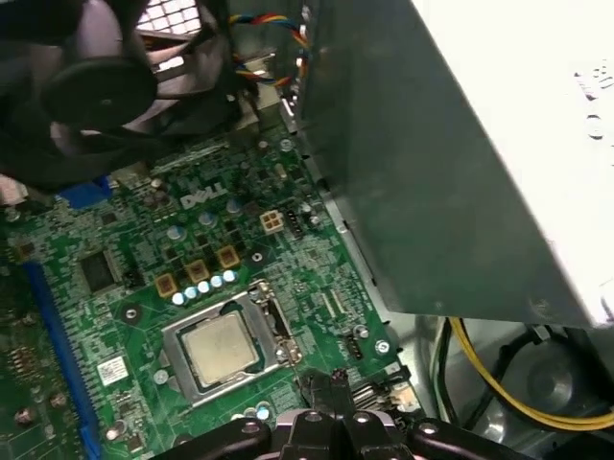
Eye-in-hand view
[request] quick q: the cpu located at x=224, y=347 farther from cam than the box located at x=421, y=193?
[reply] yes
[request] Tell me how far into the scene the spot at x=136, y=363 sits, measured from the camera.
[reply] roughly 203 millimetres
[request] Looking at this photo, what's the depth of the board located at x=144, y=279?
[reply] roughly 211 millimetres
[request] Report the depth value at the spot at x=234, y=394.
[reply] roughly 205 millimetres
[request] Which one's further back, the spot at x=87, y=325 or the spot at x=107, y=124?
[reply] the spot at x=87, y=325
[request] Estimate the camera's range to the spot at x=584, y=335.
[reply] roughly 229 millimetres
